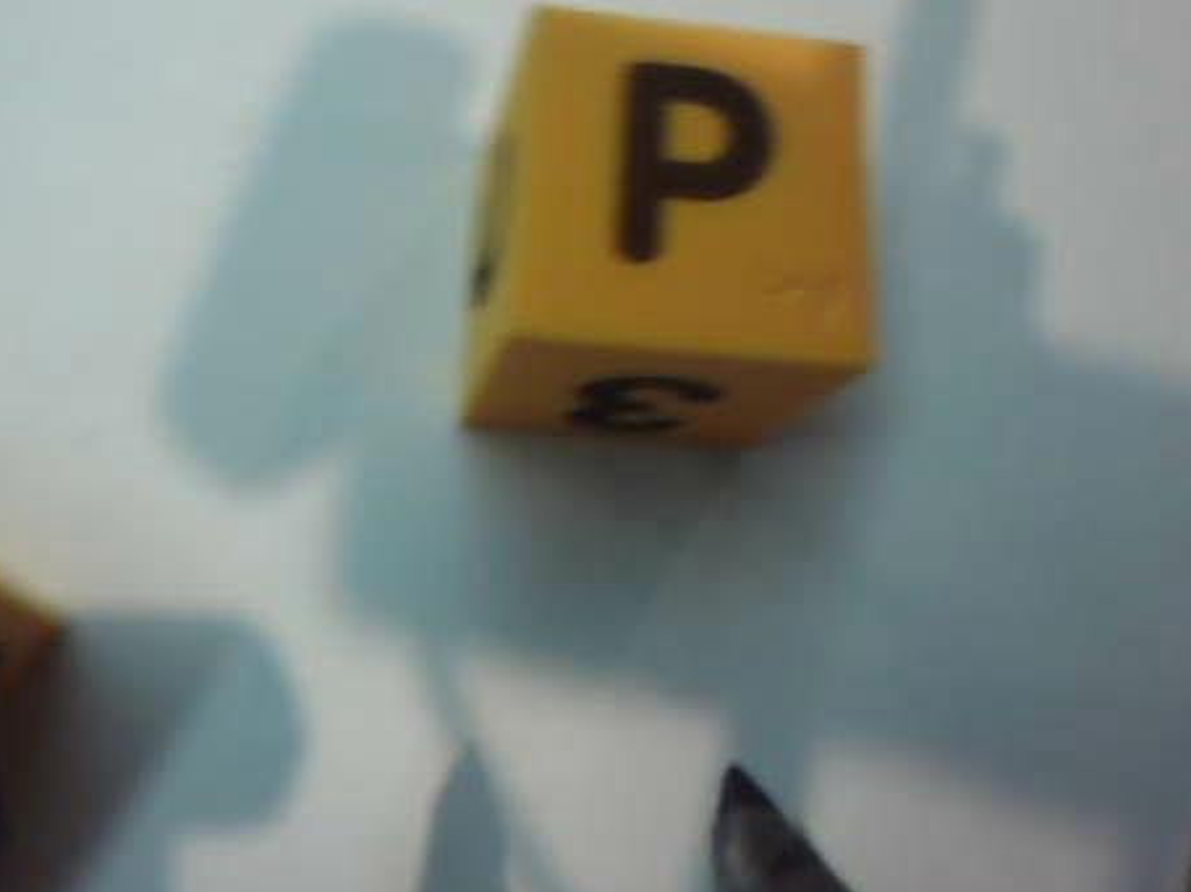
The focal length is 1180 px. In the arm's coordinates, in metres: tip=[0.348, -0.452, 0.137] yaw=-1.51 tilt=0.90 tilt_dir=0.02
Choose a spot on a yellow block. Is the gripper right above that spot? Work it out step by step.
Yellow block: pixel (671, 278)
Going straight down, the gripper lands at: (370, 816)
Offset right in the picture ≈ 0.037 m
Offset up in the picture ≈ 0.067 m
Picture right, in the arm's axes = (cos(yaw), sin(yaw)) = (cos(-1.51), sin(-1.51)) = (0.061, -0.998)
Picture up, in the arm's axes = (-sin(yaw), cos(yaw)) = (0.998, 0.061)
Move = offset right × picture right + offset up × picture up = 0.037 × (0.061, -0.998) + 0.067 × (0.998, 0.061) = (0.069, -0.033) m
Target = tip + move = (0.348, -0.452) + (0.069, -0.033) = (0.417, -0.485) m
Length of the move = √(0.069² + (-0.033)²) = 0.076 m
Lined up (within 0.02 m)? 0.076 ≥ 0.02, so no
